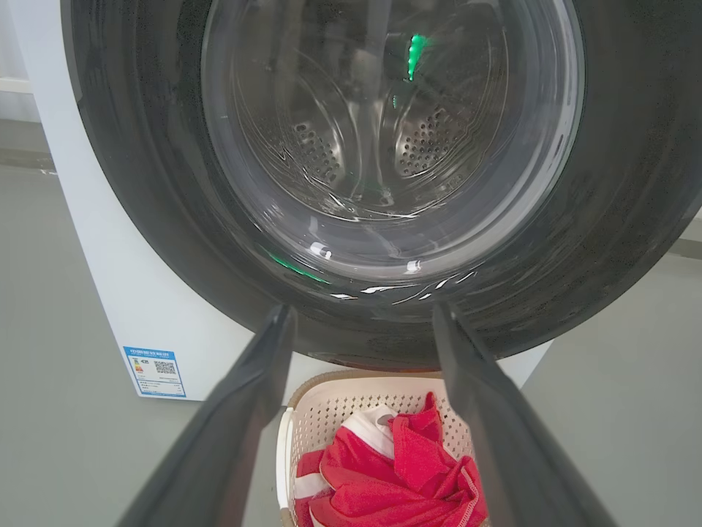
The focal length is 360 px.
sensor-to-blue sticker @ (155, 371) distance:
54.1 centimeters.
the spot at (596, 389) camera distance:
71.2 centimeters.
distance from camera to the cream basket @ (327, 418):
52.6 centimeters.
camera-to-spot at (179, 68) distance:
29.6 centimeters.
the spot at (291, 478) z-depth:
44.1 centimeters.
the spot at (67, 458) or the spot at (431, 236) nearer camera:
The spot at (431, 236).
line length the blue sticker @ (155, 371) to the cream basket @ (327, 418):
26.7 centimeters.
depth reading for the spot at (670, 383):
74.6 centimeters.
